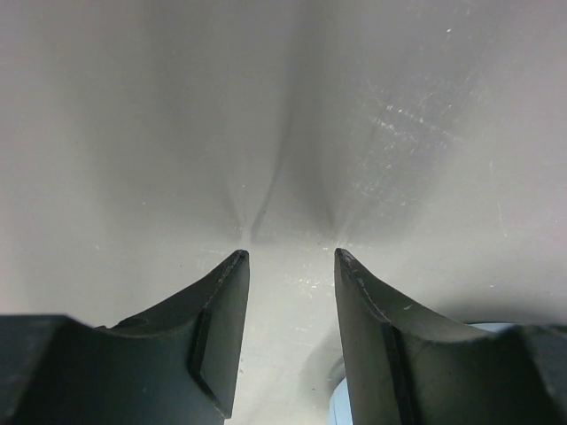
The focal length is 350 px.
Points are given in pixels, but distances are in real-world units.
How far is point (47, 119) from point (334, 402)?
0.216m

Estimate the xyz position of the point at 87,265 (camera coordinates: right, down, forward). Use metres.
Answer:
(-0.101, 0.026, 0.172)

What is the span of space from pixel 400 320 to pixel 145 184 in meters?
0.109

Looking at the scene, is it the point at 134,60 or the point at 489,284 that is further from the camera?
the point at 489,284

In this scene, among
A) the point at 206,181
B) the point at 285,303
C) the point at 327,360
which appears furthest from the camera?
the point at 327,360

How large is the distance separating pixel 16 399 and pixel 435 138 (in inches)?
4.99

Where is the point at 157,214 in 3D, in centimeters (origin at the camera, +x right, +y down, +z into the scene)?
(-5.6, 0.1, 14.9)

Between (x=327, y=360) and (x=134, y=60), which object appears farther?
(x=327, y=360)

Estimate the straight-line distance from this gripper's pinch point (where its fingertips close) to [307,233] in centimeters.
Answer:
1.4

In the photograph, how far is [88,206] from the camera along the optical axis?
14.7cm

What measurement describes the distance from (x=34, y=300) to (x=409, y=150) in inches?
8.36

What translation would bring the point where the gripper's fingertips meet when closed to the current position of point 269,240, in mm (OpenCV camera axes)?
(-9, -7, 8)

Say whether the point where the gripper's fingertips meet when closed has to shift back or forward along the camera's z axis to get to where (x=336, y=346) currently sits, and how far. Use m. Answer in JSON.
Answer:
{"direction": "forward", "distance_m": 0.069}

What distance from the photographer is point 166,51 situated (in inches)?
4.14

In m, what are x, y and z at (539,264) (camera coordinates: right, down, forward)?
(0.120, 0.024, 0.164)

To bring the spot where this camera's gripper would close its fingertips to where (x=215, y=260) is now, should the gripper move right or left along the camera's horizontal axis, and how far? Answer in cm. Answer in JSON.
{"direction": "left", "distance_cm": 3.6}

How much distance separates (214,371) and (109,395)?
0.046 meters

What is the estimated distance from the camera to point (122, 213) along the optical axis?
14.9 centimetres

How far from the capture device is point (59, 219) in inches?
5.98

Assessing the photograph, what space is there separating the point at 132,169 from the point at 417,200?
0.374 ft

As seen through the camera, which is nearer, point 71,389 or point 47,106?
point 71,389

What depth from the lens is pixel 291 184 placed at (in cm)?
13.7

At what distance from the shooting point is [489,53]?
0.338 feet

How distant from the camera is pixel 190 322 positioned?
0.073 m

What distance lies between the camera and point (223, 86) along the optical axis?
0.367ft

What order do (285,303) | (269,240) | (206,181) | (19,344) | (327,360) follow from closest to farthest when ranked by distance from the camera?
1. (19,344)
2. (206,181)
3. (269,240)
4. (285,303)
5. (327,360)

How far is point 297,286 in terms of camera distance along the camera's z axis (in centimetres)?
17.9
